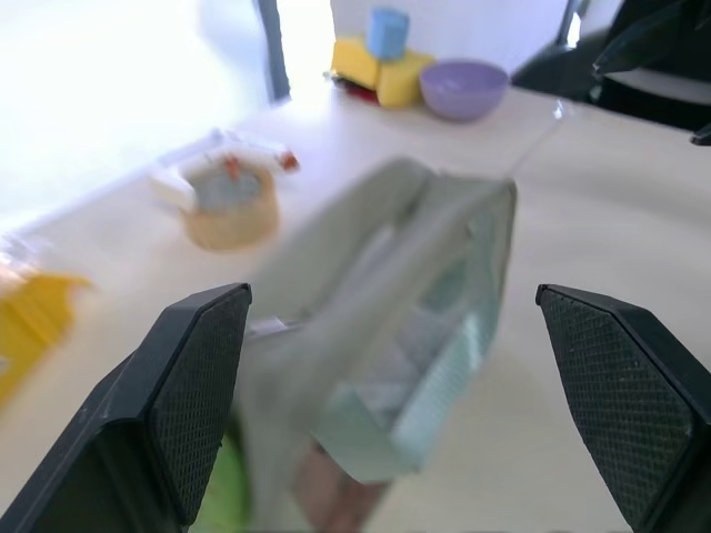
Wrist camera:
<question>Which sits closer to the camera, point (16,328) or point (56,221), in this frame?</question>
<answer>Point (16,328) is in front.</answer>
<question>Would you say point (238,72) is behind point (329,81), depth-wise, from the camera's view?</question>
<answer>Yep</answer>
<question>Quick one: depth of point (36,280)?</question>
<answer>Depth: 0.364 m.</answer>
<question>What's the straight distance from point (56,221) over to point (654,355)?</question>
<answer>About 0.617 m.</answer>
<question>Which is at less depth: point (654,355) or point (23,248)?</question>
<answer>It looks like point (654,355) is nearer.</answer>
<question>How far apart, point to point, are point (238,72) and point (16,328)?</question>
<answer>Best guess: 0.724 m.</answer>
